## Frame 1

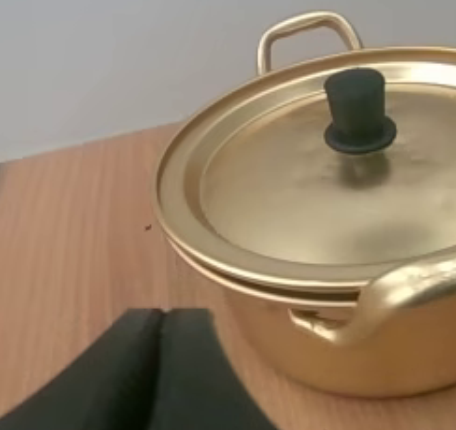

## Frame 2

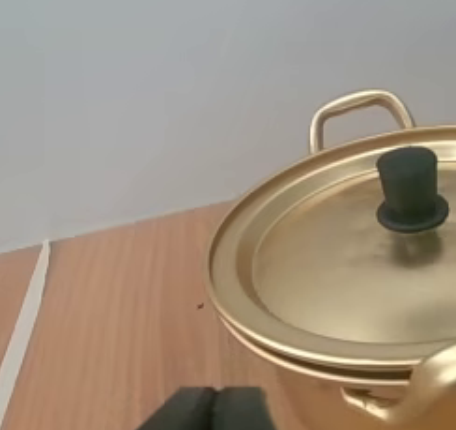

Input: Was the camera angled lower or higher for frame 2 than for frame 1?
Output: higher
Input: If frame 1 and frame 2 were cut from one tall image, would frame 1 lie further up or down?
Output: down
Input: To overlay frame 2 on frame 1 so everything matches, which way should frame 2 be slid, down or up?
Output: up
